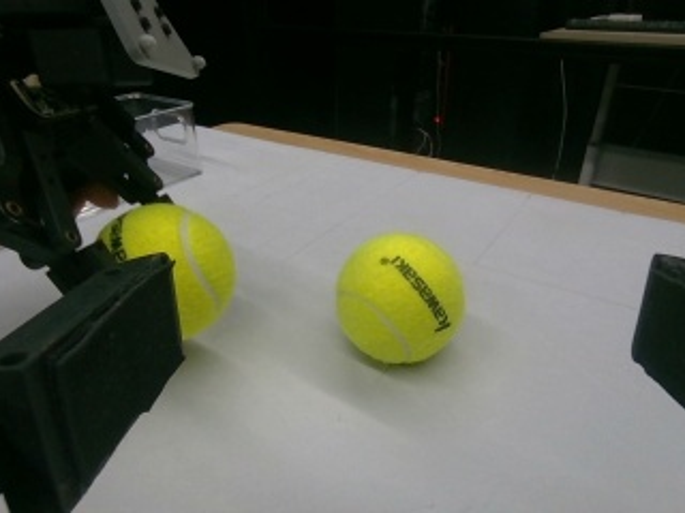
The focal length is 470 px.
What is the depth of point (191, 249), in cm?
20.3
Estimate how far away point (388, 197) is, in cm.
43.2
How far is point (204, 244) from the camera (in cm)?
20.8
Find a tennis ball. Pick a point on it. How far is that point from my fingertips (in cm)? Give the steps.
Where the fingertips would meet: at (403, 283), depth ≈ 11.2 cm
Tennis ball: at (401, 300), depth ≈ 21.0 cm
Forward = object depth - fingertip depth = 21.0 - 11.2 = 9.8 cm
Right of the fingertips ≈ 0.7 cm
Down from the fingertips ≈ 1.3 cm
Total distance = √(forward² + right² + down²) = √(9.8² + 0.7² + 1.3²) = 9.9 cm
